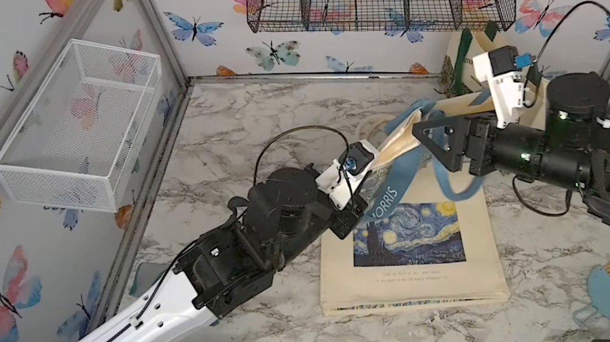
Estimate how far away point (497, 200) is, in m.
0.999
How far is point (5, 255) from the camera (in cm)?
70.5
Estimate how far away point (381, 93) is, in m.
1.211
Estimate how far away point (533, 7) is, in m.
1.112
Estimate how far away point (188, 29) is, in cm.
114.0
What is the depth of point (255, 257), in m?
0.510
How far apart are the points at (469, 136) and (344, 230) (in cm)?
22.4
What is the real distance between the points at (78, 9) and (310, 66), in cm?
58.4
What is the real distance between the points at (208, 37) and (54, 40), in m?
0.439
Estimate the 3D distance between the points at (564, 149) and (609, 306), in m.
0.584
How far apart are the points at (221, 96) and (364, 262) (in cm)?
61.1
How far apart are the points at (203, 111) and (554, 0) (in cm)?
93.7
